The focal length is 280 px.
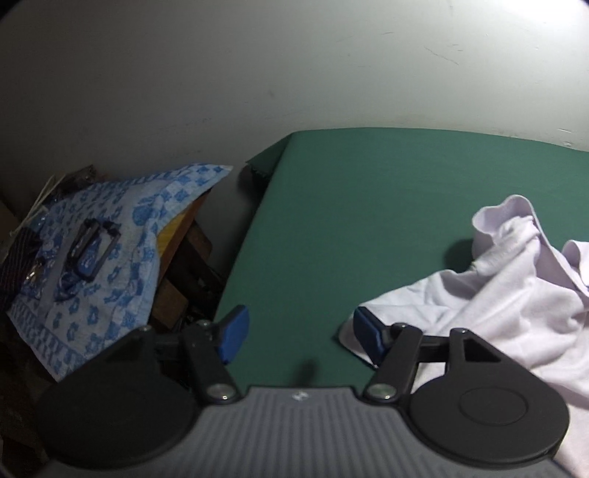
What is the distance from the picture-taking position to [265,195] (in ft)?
1.197

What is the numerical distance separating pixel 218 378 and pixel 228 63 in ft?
1.609

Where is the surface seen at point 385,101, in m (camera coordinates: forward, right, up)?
(0.401, 0.135, 0.243)

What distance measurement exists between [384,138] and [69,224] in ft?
2.336

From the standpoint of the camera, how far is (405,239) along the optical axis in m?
0.274

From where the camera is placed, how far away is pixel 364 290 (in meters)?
0.247

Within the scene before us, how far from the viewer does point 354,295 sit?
24.6 centimetres

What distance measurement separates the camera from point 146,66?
0.390 metres

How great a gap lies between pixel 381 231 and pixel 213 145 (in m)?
0.414

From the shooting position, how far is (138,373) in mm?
60

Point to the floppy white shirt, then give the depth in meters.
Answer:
[497,294], 0.181 meters

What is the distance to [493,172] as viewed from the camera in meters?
0.317

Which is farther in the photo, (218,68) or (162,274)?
(218,68)

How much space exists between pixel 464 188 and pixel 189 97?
1.637 feet

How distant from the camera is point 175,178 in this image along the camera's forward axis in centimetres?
41.5

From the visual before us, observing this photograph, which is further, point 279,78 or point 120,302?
point 279,78

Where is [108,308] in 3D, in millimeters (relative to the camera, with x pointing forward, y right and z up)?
(298, -264, -83)

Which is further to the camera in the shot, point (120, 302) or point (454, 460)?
point (120, 302)
